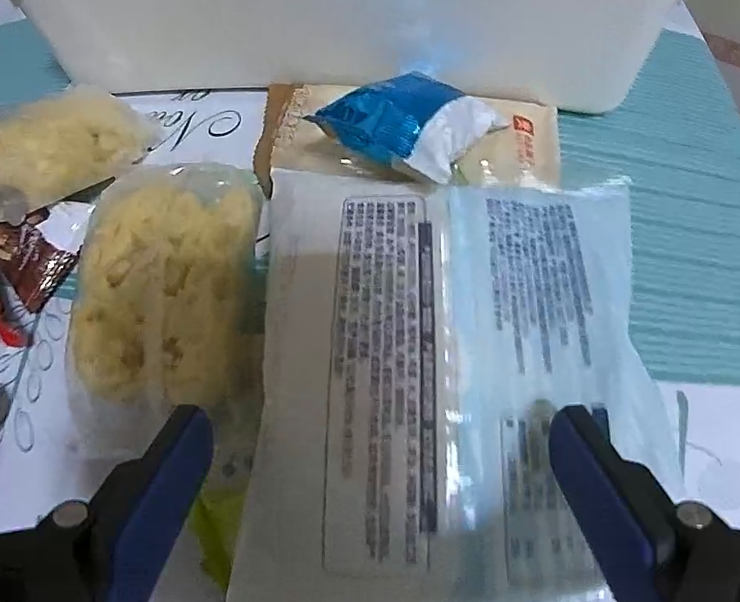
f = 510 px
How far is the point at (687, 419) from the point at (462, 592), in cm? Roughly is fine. 11 centimeters
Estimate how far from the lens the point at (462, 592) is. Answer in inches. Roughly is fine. 4 inches
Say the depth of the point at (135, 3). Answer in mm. 169 millimeters
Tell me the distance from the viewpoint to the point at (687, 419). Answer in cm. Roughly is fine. 15 centimeters
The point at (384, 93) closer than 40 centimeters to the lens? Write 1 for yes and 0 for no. 1
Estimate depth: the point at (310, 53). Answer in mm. 194 millimeters
